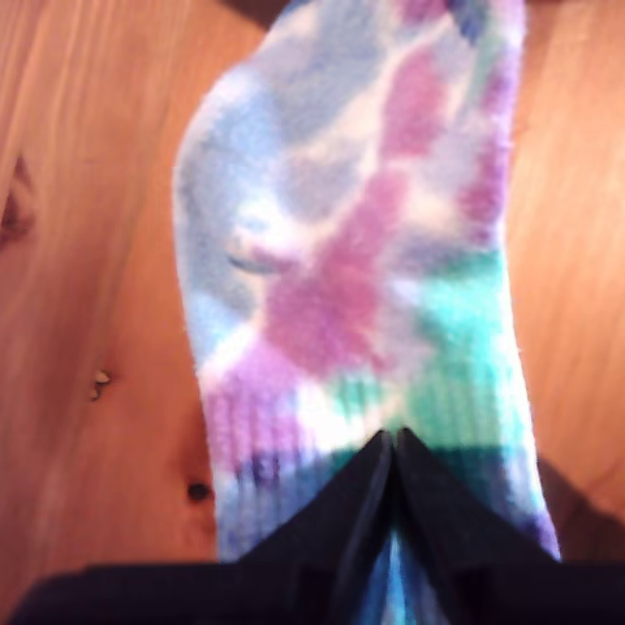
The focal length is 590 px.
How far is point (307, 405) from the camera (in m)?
0.128
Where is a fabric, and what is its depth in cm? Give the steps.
Position in the image: (340, 179)
Endpoints: (184, 292), (506, 272)
Span in pixels = √((506 - 184)² + (292 - 272)²) = 323 px
True span ≈ 7.4 cm
Depth = focal length × true span / span in pixels = 590 × 7.4 / 323 = 13.5 cm
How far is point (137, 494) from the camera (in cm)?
15.1
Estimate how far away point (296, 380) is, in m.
0.129
